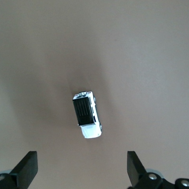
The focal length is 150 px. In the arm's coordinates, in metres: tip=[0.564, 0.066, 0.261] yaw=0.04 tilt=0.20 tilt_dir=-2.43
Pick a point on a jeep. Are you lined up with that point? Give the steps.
Jeep: at (87, 115)
Where the gripper would land: (103, 98)
Gap right in the picture ≈ -0.036 m
Gap up in the picture ≈ -0.032 m
Picture right, in the arm's axes = (cos(yaw), sin(yaw)) = (cos(0.04), sin(0.04)) = (0.999, 0.040)
Picture up, in the arm's axes = (-sin(yaw), cos(yaw)) = (-0.040, 0.999)
Move = gap right × picture right + gap up × picture up = -0.036 × (0.999, 0.040) + (-0.032) × (-0.040, 0.999) = (-0.035, -0.033) m
Target = tip + move = (0.564, 0.066) + (-0.035, -0.033) = (0.529, 0.033) m
Length of the move = √((-0.035)² + (-0.033)²) = 0.048 m
Lined up (within 0.02 m)? 0.048 ≥ 0.02, so no
